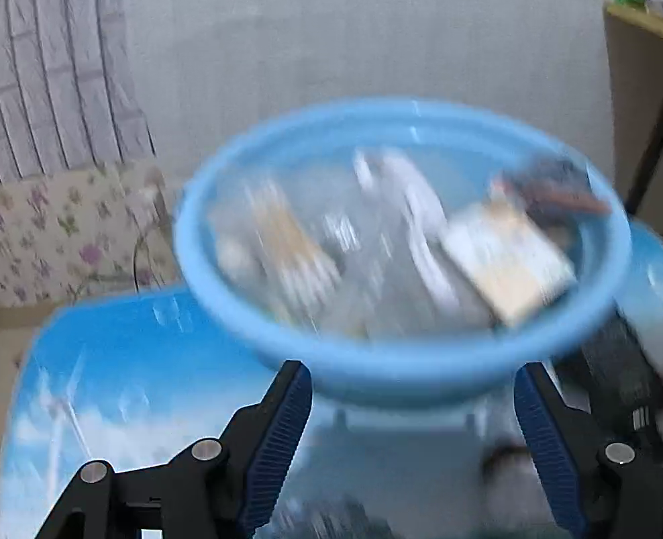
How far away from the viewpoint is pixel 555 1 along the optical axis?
55.8 centimetres

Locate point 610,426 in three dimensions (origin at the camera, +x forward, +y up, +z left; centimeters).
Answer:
(16.9, -8.6, -14.3)

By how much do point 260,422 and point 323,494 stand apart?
127mm

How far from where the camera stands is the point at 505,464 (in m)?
0.158

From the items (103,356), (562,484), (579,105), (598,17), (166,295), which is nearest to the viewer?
(562,484)

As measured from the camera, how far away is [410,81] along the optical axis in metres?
0.683

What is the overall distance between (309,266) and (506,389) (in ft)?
0.467

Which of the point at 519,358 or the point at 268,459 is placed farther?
the point at 519,358

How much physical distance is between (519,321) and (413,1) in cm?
62.3

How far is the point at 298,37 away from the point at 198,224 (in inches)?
21.41

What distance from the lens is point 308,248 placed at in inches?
6.90

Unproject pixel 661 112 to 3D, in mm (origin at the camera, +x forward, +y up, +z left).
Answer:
(607, 335, -671)

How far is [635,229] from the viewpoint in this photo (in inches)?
12.74

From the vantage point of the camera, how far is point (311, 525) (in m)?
0.176

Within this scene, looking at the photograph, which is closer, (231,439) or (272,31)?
(231,439)

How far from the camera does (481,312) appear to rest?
0.594 feet

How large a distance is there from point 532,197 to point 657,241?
0.802ft

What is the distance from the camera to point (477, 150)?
0.969 ft

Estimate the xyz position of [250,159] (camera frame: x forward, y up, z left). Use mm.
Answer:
(277, 75, 58)

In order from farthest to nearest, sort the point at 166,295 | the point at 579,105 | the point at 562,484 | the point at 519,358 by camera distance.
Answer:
1. the point at 579,105
2. the point at 166,295
3. the point at 519,358
4. the point at 562,484

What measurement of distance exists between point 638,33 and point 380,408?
90.2 centimetres

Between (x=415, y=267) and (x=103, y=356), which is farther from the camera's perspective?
(x=103, y=356)

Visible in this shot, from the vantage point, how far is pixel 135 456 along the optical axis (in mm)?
209
